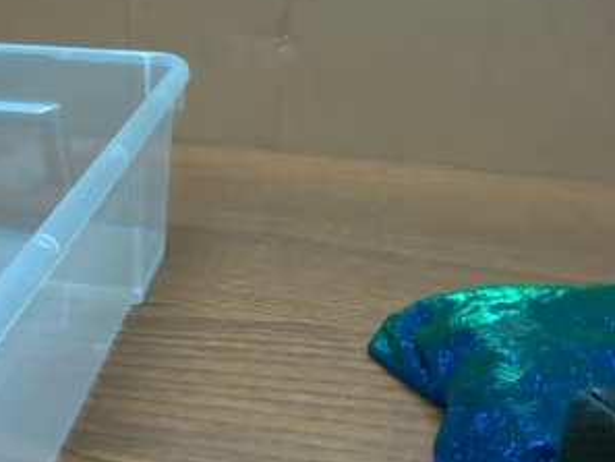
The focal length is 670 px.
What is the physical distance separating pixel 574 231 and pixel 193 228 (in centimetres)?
29.2

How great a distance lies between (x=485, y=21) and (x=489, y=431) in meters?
0.384

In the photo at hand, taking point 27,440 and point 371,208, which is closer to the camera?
point 27,440

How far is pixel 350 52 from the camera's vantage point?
59.5 cm

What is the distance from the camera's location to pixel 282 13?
1.921 feet

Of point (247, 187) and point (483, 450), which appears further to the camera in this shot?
point (247, 187)

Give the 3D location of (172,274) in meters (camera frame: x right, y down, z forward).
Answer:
(-0.092, 0.029, 0.455)

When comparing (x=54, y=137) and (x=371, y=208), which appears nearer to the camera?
(x=54, y=137)

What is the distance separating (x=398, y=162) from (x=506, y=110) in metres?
0.105

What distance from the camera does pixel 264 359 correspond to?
0.387 meters

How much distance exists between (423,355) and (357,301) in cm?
8.1

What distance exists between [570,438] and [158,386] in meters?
0.292

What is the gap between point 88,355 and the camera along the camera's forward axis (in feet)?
1.117

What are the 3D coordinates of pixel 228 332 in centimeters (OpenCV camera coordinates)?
(-4.7, 6.0, 40.5)

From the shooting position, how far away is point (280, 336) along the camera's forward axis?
40.6 centimetres

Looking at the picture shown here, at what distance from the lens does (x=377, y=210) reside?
1.799 ft

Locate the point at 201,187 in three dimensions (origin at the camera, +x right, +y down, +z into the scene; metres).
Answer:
(-0.090, -0.037, 0.567)

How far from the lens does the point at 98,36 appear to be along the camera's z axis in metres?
0.614

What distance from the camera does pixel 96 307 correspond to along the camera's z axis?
0.337 meters

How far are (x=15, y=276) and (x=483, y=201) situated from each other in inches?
17.10

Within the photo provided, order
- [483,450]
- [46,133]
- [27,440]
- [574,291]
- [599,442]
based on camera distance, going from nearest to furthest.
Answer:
[599,442], [27,440], [483,450], [574,291], [46,133]

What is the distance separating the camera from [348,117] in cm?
62.4

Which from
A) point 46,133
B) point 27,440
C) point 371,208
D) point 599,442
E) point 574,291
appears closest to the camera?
point 599,442
